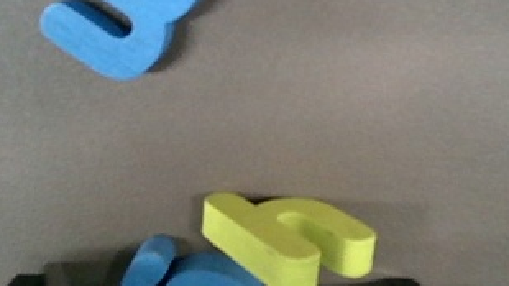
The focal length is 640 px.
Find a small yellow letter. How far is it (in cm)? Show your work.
Location: (281, 240)
Edge pixels: (212, 242), (373, 253)
Apparent span = sqrt((373 - 212)^2 + (253 - 242)^2) = 161 px
Real span: about 3.3 cm
Depth = focal length * real span / apparent span = 640 * 3.3 / 161 = 13.1 cm
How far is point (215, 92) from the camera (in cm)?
13.6
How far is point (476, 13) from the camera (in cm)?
12.7
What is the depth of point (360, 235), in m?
0.125
